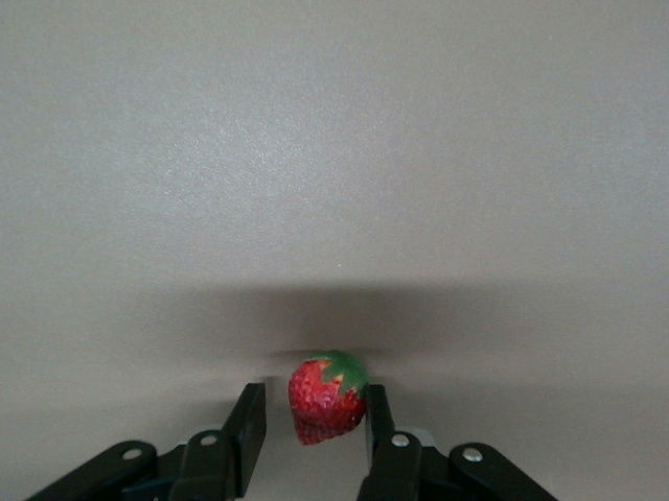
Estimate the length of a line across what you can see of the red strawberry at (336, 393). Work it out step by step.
True size ≈ 2.8 cm
Edges: (291, 403), (365, 388)
Size in the image = √((365 − 291)² + (403 − 388)²) = 76 px
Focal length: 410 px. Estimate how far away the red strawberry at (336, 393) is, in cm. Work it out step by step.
Depth = focal length × true size / size in the image = 410 × 2.8 / 76 = 15.1 cm
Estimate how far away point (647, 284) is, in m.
0.174
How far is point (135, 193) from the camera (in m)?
0.159
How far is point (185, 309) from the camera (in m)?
0.162
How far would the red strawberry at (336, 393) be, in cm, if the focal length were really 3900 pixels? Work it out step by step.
Depth = focal length × true size / size in the image = 3900 × 2.8 / 76 = 143.7 cm
